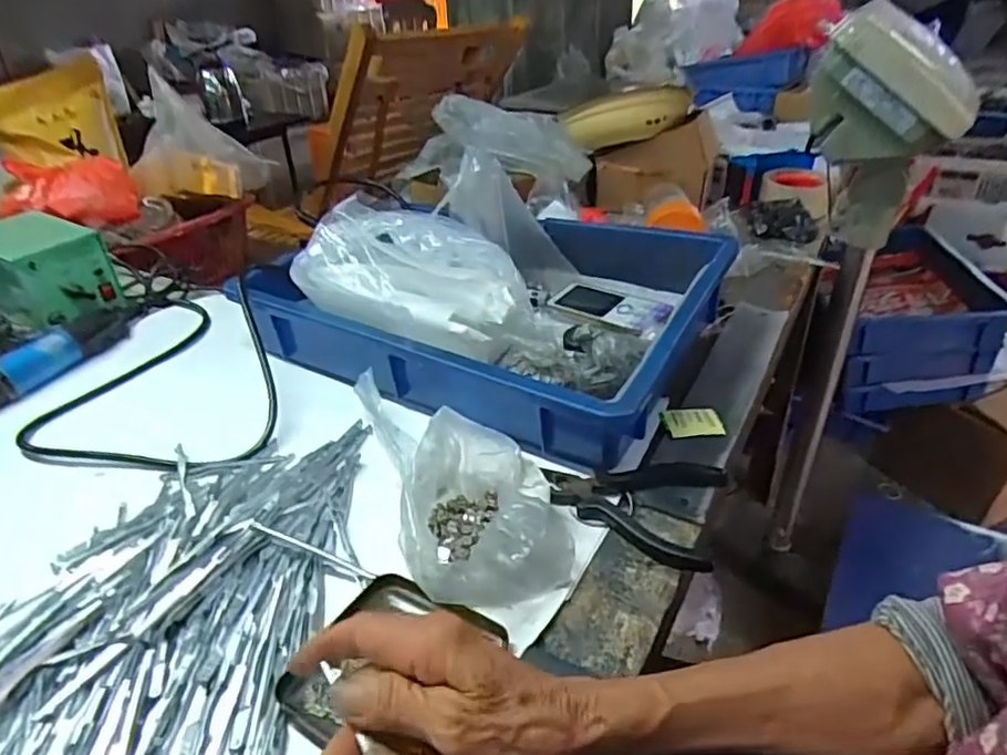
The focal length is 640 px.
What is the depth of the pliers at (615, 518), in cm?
43.7
